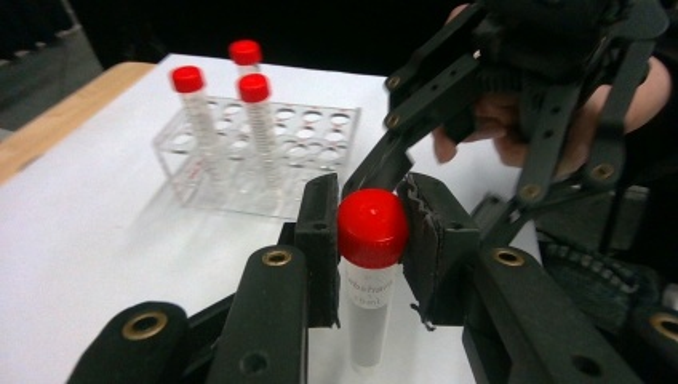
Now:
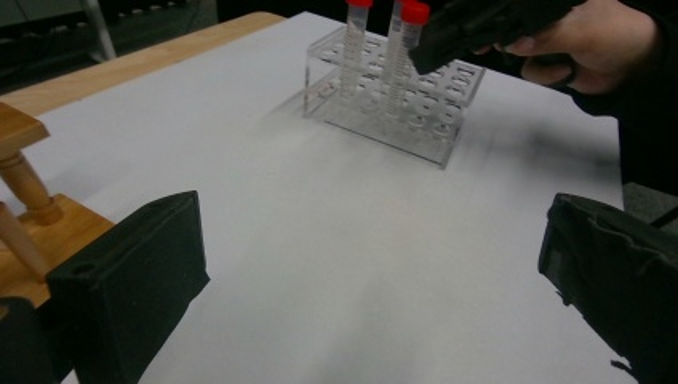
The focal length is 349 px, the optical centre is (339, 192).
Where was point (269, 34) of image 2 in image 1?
[135, 95]
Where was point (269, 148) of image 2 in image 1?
[145, 266]
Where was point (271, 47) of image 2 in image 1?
[135, 116]
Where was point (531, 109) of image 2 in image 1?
hidden
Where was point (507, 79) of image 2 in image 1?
hidden
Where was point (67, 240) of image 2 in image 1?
out of view
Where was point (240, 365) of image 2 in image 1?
out of view
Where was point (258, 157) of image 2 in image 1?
[132, 285]
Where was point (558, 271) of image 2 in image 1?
on the gripper
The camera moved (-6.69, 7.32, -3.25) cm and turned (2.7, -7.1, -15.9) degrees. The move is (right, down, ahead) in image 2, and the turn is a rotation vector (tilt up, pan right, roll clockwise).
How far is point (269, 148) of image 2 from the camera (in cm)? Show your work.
In image 1: (145, 266)
Lens distortion: small
Without the rotation = (145, 266) rotated by (-2.7, 7.1, 15.9) degrees = (183, 231)
Shift in x = 183 − 269 = -86 px
Pixels from centre = 183 − 339 = -156 px
Depth = (focal length × move right − pixels from centre × move ahead) / shift = (349 × (-6.69) − (-156) × (-3.25)) / (-86) = (-2334.81 − 507) / (-86) = -2841.81 / (-86) = 33.0 cm
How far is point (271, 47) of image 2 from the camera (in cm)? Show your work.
In image 1: (135, 116)
Lens distortion: small
Without the rotation = (135, 116) rotated by (-2.7, 7.1, 15.9) degrees = (215, 93)
Shift in x = 215 − 271 = -56 px
Pixels from centre = 215 − 339 = -124 px
Depth = (focal length × move right − pixels from centre × move ahead) / shift = (349 × (-6.69) − (-124) × (-3.25)) / (-56) = (-2334.81 − 403) / (-56) = -2737.81 / (-56) = 48.9 cm
